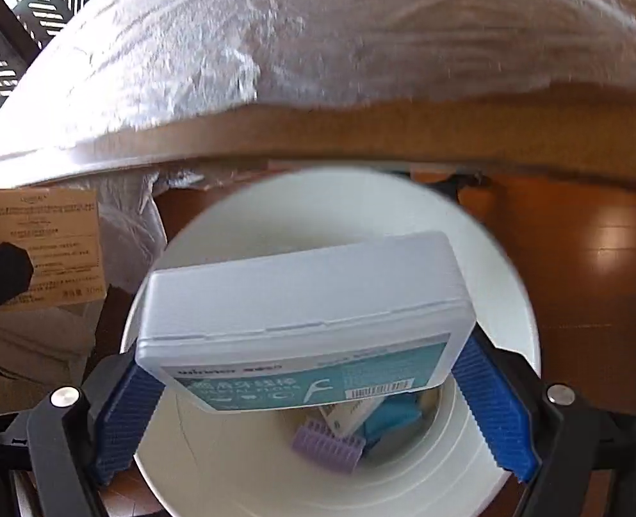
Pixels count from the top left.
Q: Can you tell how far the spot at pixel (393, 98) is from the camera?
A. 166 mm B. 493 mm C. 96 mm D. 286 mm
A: A
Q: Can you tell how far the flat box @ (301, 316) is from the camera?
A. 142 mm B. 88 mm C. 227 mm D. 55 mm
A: B
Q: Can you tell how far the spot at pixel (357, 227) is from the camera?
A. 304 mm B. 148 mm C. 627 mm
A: A
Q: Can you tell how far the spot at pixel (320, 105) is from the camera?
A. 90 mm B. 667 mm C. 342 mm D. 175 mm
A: D
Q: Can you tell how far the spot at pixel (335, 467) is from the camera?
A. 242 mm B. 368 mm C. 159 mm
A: B
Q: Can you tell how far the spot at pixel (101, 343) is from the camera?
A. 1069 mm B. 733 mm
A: A
